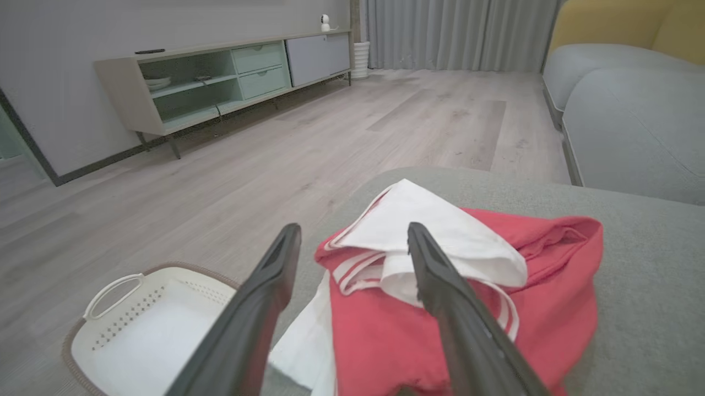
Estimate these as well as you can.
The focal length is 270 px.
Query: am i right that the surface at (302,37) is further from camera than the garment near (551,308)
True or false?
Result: true
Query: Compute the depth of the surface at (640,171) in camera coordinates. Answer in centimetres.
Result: It's roughly 51.3 centimetres from the lens.
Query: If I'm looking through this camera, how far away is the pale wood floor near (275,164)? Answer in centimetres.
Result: Approximately 131.5 centimetres.
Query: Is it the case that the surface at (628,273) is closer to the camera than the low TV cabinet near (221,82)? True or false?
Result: true
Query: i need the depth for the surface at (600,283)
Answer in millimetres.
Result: Depth: 194 millimetres.
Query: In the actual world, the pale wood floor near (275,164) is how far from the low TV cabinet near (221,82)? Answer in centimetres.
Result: Approximately 81.0 centimetres.
